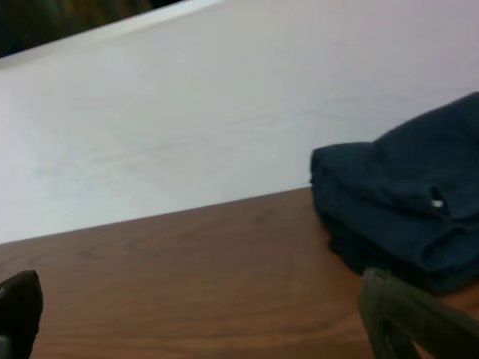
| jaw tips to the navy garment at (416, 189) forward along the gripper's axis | 208 millimetres |
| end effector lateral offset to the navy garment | Right 210 millimetres |
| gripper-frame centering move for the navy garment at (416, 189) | Right 210 millimetres, down 68 millimetres |
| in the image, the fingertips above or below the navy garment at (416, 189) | Below |
